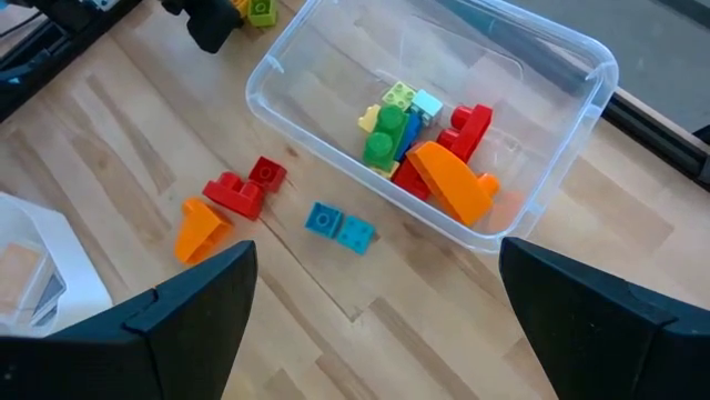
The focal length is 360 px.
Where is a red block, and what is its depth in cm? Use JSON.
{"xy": [237, 195], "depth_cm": 41.4}
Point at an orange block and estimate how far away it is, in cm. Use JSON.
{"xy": [464, 192], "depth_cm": 36.2}
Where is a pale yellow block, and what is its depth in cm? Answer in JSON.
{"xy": [368, 120], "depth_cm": 40.8}
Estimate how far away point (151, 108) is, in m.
0.50
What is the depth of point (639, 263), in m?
0.36
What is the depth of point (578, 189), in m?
0.39
